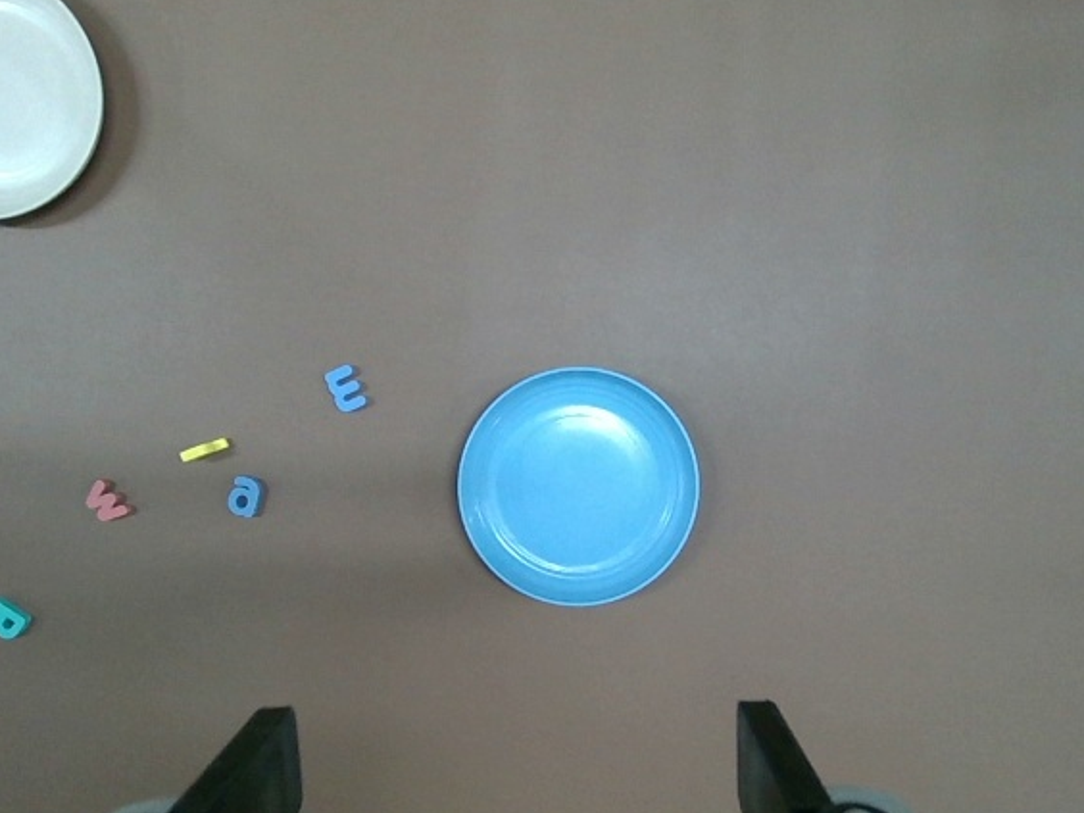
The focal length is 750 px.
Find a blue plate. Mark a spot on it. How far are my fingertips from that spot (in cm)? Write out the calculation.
Where the fingertips would meet: pixel (520, 713), depth ~ 16.4 cm
Blue plate: pixel (579, 487), depth ~ 62.7 cm
Ahead = object depth - fingertip depth = 62.7 - 16.4 = 46.3 cm
Right of the fingertips ~ 2.0 cm
Down from the fingertips ~ -2.3 cm
Straight-line distance = sqrt(ahead**2 + right**2 + down**2) = sqrt(46.3**2 + 2.0**2 + (-2.3)**2) = 46.4 cm
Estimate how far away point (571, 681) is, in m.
0.644
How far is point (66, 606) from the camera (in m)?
0.634
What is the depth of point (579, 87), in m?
0.605
